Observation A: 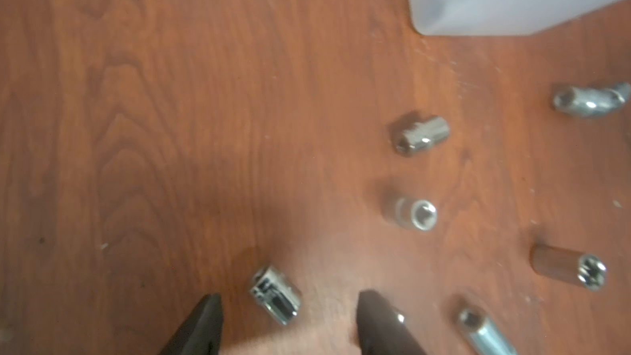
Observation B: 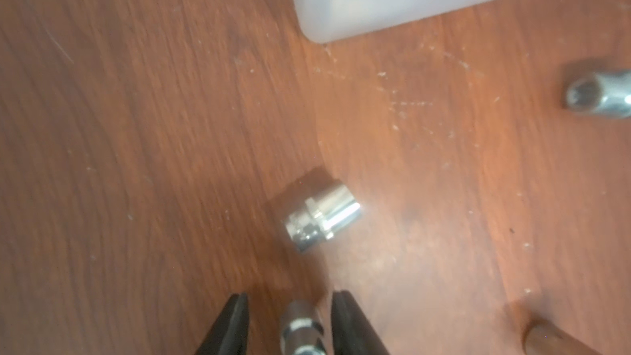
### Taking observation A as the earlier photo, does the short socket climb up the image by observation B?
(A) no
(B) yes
(A)

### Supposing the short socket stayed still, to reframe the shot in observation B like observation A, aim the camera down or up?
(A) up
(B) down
(B)

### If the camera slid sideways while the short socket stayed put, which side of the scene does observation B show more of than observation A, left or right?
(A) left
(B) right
(B)

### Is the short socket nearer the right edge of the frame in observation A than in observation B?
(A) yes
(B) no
(A)

